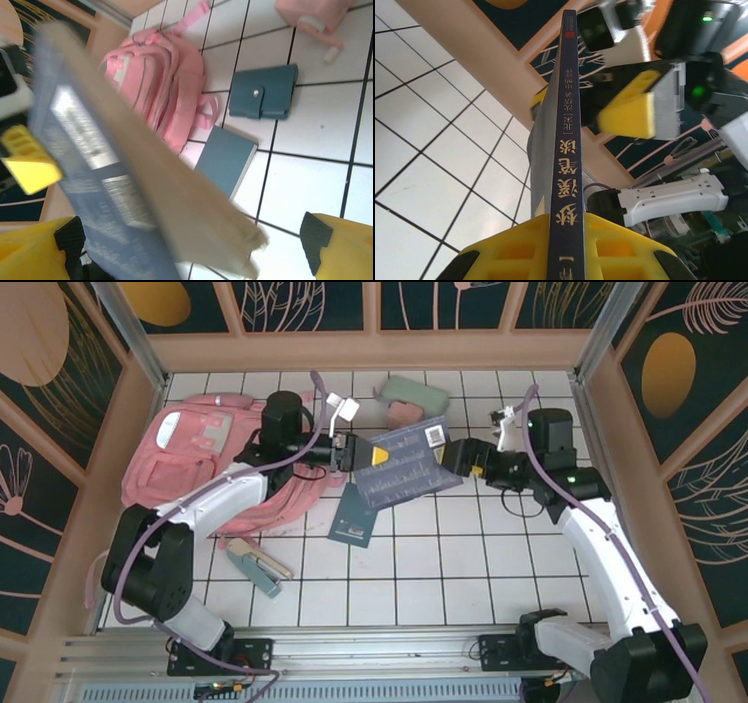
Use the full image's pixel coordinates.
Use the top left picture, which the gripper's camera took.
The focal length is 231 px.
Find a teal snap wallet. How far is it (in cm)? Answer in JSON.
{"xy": [265, 93], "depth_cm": 34.2}
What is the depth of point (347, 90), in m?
0.281
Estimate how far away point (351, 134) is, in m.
0.268
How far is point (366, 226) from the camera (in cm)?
7.5
